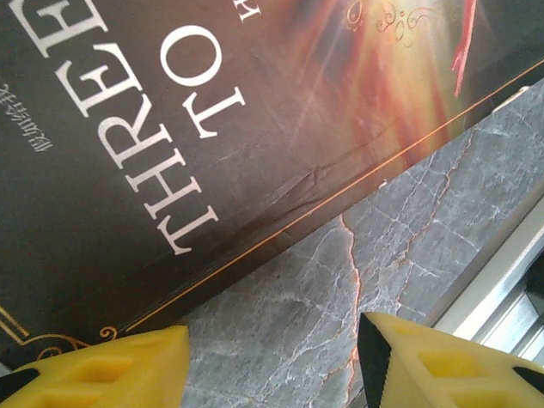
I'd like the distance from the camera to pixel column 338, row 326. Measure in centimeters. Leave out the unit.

11.8

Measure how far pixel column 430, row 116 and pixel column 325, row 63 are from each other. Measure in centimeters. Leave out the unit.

4.1

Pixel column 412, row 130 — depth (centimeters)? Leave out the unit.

10.5

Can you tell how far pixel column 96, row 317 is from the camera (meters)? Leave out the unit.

0.082

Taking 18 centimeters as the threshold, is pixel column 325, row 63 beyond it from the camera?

no

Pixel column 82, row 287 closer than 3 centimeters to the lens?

no

